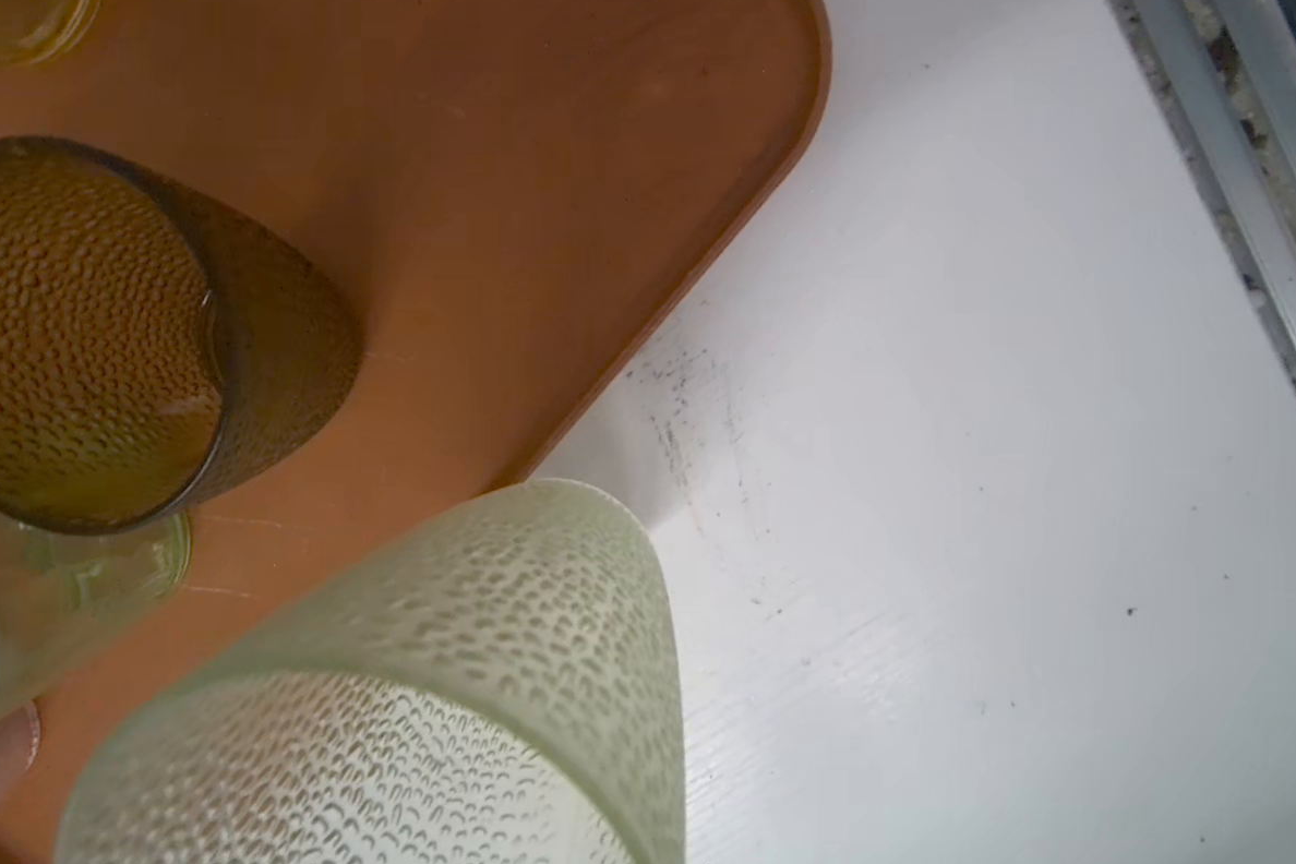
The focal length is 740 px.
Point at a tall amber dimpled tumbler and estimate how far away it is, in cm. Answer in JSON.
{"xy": [119, 342], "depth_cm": 19.2}
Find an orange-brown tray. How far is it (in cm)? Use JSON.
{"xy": [490, 69], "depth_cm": 20.6}
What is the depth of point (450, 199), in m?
0.213
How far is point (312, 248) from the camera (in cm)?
21.7
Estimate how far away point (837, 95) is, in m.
0.204
